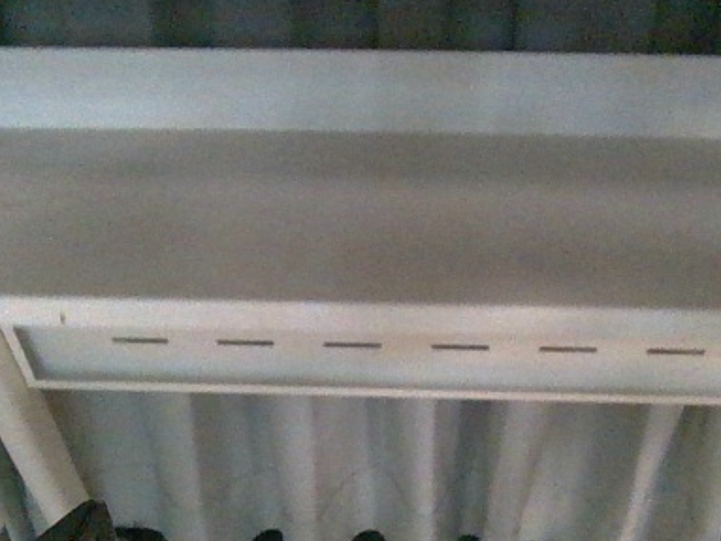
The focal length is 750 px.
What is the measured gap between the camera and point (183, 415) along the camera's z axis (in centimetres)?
76.1

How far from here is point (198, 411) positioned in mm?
778

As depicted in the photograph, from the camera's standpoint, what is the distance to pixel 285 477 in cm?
79.7

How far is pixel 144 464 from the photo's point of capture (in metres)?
0.831

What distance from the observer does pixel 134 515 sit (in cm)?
81.2

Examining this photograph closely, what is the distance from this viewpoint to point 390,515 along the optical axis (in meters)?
0.816

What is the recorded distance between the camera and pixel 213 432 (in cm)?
79.4
